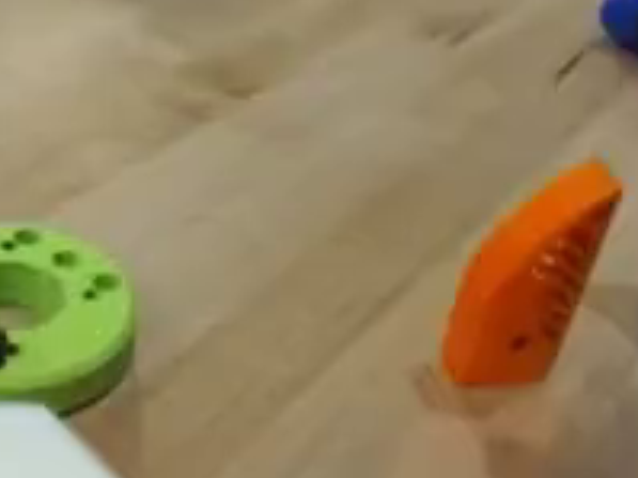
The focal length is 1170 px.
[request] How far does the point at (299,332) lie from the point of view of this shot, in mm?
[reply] 443 mm.
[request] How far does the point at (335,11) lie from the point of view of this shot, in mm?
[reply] 684 mm.
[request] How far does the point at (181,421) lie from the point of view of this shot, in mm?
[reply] 394 mm.
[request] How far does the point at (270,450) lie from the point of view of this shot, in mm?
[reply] 391 mm.
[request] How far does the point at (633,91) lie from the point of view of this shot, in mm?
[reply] 665 mm.
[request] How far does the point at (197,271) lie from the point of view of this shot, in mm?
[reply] 462 mm.
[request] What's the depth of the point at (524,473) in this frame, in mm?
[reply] 405 mm.
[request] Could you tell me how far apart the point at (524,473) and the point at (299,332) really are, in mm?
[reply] 98 mm.
